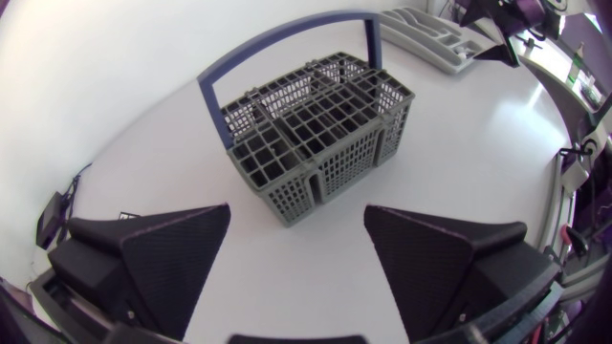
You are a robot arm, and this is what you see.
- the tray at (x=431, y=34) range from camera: 49 cm
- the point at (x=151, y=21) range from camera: 41 cm
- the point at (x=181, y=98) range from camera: 55 cm
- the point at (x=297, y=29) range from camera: 17 cm
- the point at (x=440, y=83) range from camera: 41 cm
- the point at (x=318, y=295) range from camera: 23 cm
